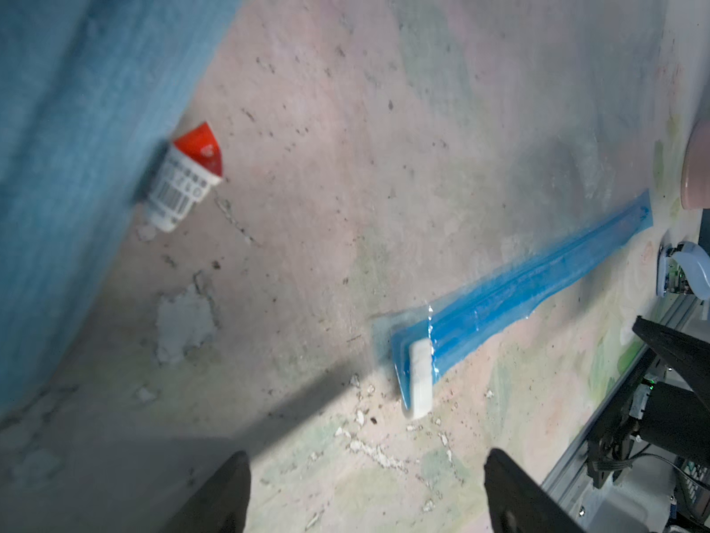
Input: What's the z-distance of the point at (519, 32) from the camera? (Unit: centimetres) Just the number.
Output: 14
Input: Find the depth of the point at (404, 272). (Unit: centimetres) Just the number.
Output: 12
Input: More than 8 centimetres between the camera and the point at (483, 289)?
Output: Yep
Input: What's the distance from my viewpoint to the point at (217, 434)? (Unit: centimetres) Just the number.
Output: 9
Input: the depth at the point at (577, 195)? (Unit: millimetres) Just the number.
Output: 189
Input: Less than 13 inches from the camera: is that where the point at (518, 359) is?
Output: Yep
